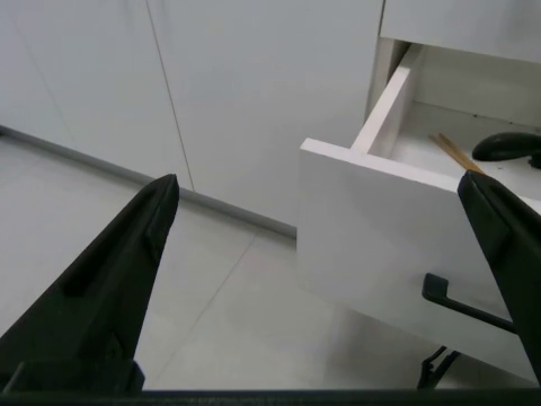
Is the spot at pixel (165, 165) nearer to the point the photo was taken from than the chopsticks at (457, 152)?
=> no
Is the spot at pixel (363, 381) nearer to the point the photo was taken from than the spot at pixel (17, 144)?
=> yes
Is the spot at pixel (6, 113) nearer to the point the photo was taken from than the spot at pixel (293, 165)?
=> no
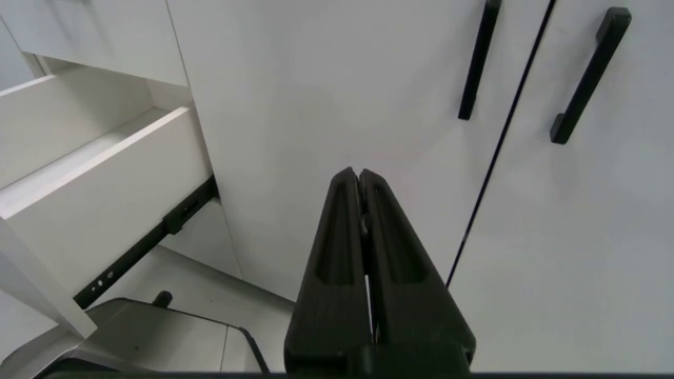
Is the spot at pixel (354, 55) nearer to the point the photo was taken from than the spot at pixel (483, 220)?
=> yes
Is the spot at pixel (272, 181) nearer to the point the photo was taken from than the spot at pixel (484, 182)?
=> no
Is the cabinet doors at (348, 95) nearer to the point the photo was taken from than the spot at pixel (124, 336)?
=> yes
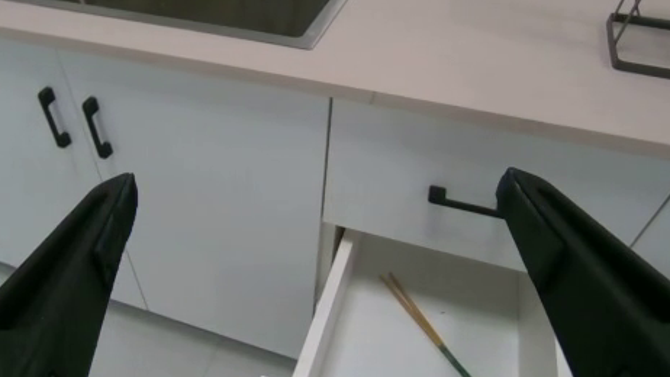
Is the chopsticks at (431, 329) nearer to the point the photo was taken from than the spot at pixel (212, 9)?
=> yes
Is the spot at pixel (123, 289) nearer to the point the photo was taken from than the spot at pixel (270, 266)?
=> no
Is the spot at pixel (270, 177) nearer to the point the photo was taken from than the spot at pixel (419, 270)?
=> yes
